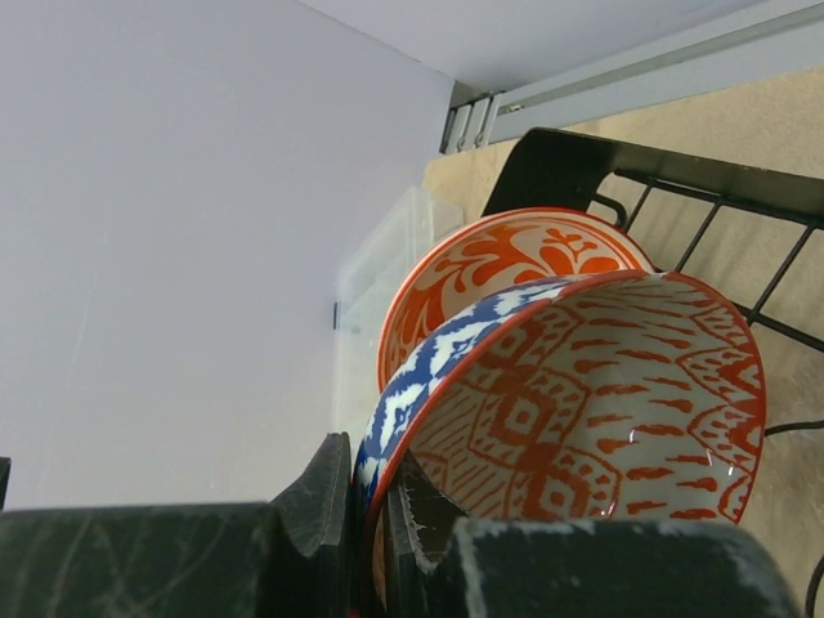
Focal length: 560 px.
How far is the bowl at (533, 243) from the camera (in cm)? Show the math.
True size ≈ 8.9 cm
Opposite edges: (383, 325), (612, 225)
Size in the image = sqrt((612 - 383)^2 + (325 - 225)^2) = 250 px
Depth = focal length * true size / size in the image = 560 * 8.9 / 250 = 19.9 cm
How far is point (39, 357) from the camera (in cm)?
42.0
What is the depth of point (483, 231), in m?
0.204
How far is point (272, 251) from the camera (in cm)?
46.6
